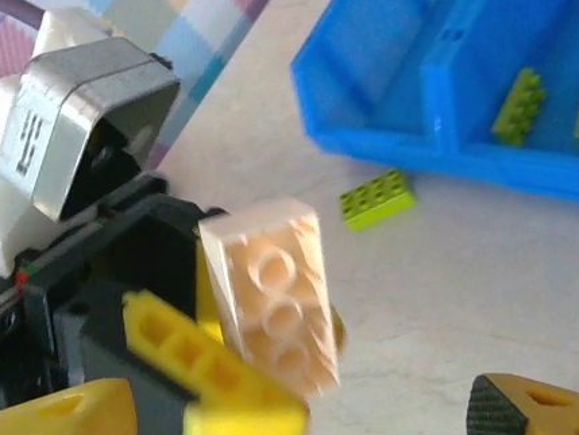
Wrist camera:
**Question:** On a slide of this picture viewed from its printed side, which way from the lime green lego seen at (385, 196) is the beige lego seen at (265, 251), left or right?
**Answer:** left

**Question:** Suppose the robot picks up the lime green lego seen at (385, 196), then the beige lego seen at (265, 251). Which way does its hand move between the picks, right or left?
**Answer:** left

